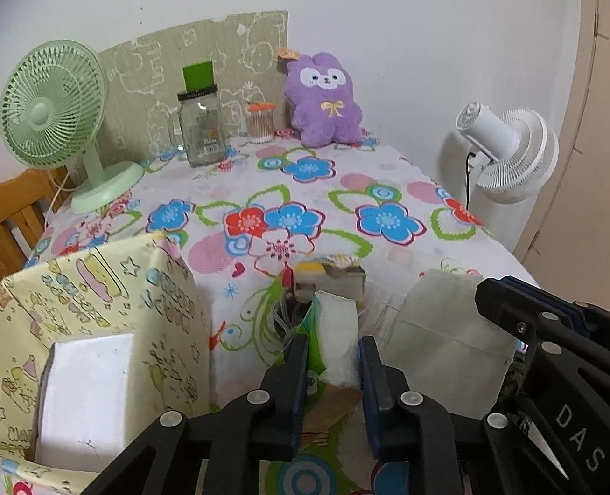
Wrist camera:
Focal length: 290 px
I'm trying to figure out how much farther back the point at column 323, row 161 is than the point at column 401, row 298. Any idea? 0.221 meters.
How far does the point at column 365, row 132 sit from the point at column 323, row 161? 0.183 meters.
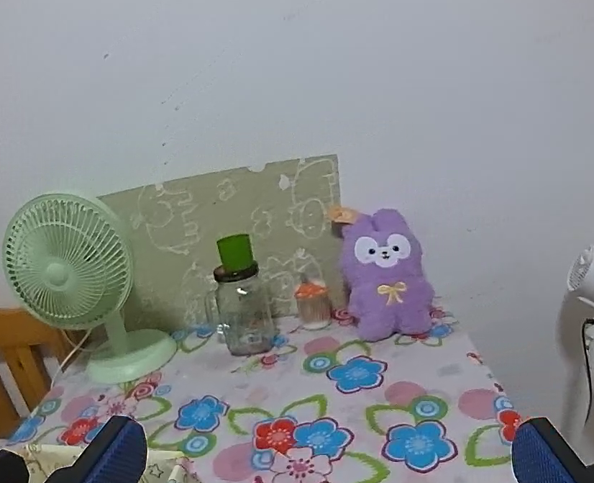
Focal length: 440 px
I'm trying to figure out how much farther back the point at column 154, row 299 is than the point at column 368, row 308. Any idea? 0.153 meters.
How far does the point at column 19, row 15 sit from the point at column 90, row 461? 0.942 meters.
